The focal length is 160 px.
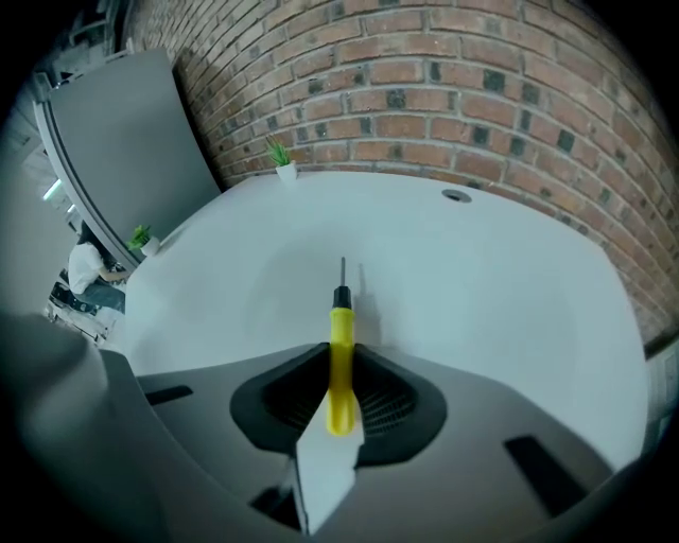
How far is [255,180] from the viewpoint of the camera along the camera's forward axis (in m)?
0.508

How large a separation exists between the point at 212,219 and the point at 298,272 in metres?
0.367

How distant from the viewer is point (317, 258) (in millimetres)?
194

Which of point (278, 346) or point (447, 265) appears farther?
point (447, 265)

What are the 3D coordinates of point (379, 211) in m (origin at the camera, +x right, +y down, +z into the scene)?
(0.062, -0.091, 0.244)

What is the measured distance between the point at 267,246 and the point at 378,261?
0.161 metres

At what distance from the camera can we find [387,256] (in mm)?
180

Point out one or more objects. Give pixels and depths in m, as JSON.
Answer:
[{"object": "screwdriver", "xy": [340, 350], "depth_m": 0.107}, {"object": "white table", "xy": [477, 286], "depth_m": 0.135}]

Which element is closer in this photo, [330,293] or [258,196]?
[330,293]

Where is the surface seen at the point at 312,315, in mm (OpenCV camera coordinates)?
(-27, 44, 147)

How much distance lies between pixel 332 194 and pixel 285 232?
0.441 feet

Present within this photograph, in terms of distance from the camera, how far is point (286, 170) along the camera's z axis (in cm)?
38.1

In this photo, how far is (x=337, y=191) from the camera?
0.315 metres

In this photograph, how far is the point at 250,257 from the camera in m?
0.218

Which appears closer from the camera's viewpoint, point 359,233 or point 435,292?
point 435,292

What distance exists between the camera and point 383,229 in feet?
0.696

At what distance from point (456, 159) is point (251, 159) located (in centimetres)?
66.7

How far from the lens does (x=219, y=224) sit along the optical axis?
320 mm
